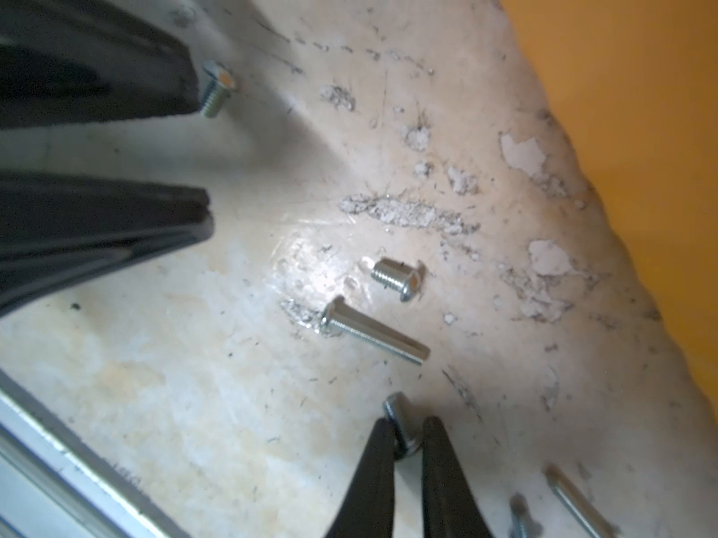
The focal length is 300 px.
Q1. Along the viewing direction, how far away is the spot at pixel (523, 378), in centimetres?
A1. 8.7 cm

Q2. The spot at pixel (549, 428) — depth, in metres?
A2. 0.088 m

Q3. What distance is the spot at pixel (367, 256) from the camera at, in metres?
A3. 0.089 m

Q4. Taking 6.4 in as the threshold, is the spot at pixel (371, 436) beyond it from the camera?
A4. no

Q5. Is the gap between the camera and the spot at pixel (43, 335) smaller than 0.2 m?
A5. yes

